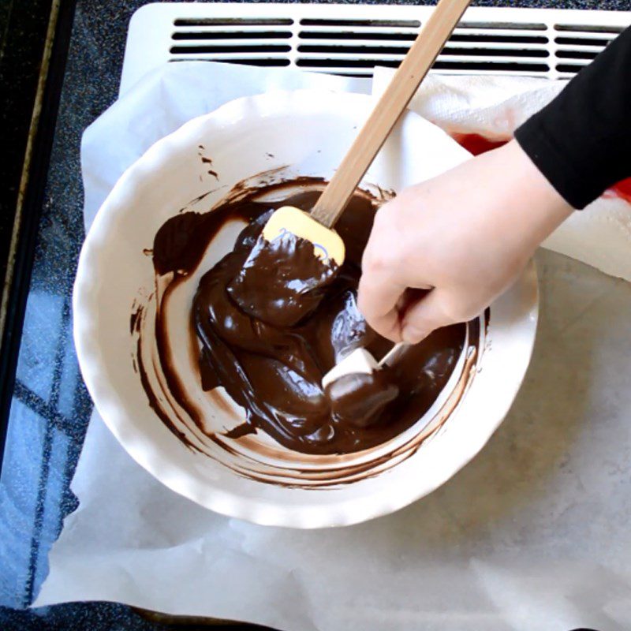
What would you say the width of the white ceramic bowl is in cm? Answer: The breadth of the white ceramic bowl is about 25.1 centimetres.
